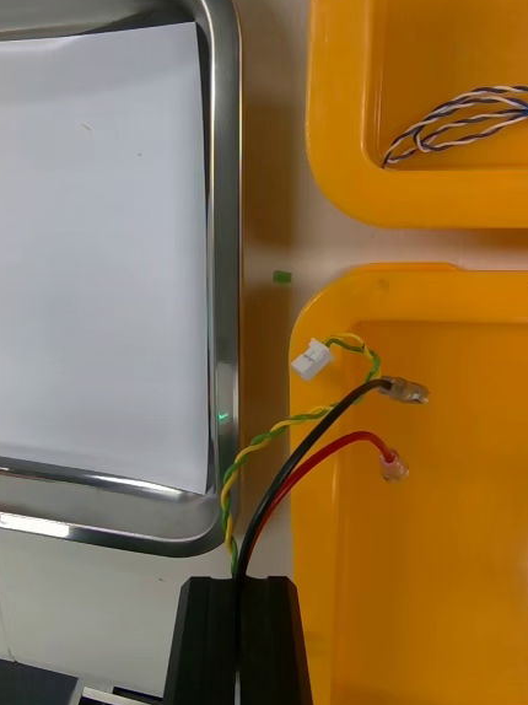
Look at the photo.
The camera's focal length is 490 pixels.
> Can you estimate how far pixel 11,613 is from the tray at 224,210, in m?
I get 0.313 m.
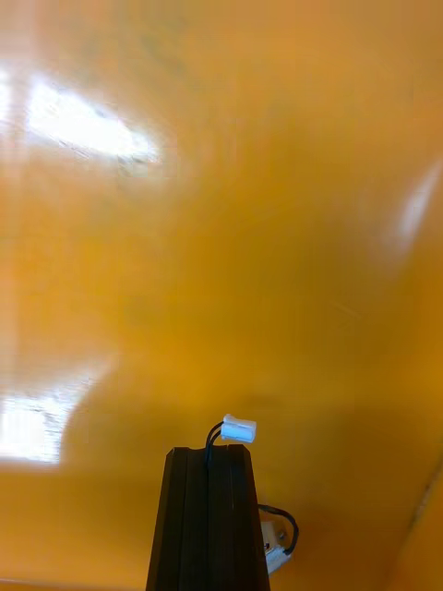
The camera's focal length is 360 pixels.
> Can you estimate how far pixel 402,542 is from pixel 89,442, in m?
I get 0.126 m.
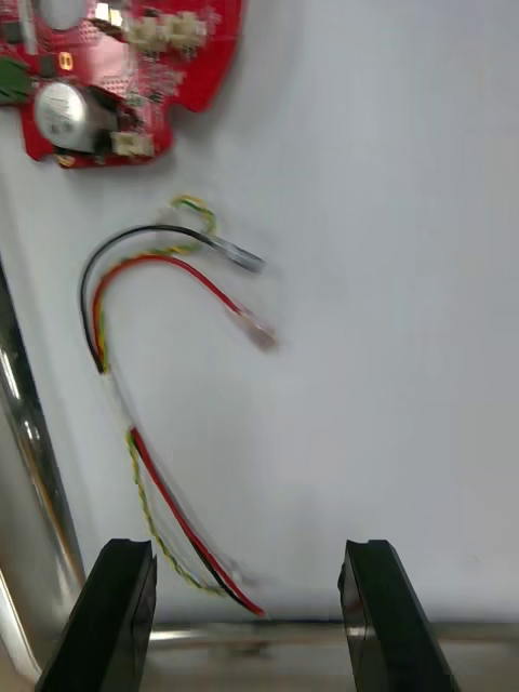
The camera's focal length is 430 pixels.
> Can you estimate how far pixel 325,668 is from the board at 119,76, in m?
I get 0.230 m.
